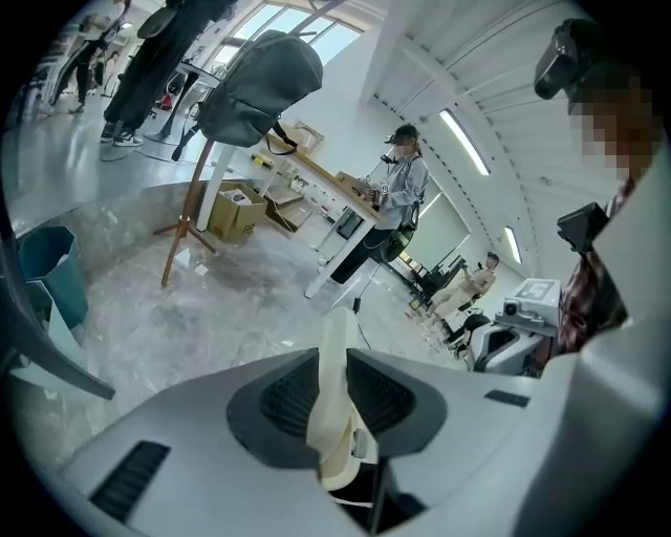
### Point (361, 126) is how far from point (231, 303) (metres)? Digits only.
3.903

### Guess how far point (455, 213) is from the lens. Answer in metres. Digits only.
3.429

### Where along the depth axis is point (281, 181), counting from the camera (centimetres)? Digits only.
271.6

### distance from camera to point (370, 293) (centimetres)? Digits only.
203.1

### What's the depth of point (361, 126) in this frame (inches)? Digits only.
103.3

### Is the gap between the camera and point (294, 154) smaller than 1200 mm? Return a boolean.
true

